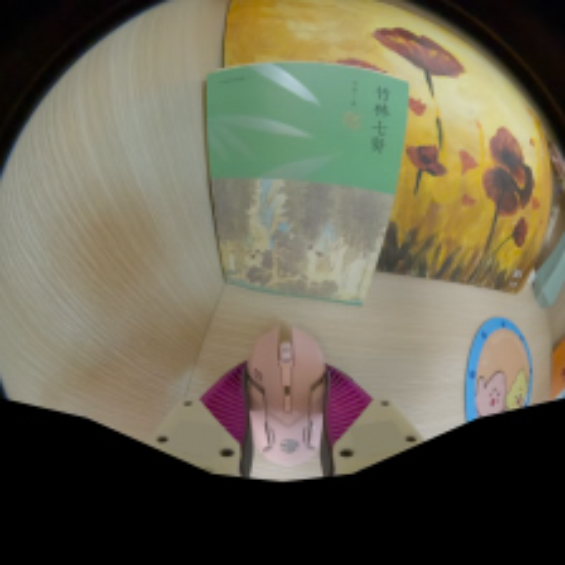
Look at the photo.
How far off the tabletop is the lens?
about 212 mm
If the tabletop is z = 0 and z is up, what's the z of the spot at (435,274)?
about 17 mm
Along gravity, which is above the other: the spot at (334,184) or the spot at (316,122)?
the spot at (316,122)
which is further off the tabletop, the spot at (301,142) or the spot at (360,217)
the spot at (301,142)
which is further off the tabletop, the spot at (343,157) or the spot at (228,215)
the spot at (343,157)
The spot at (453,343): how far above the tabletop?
about 0 mm
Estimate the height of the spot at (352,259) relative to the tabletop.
about 58 mm
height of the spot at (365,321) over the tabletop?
about 0 mm
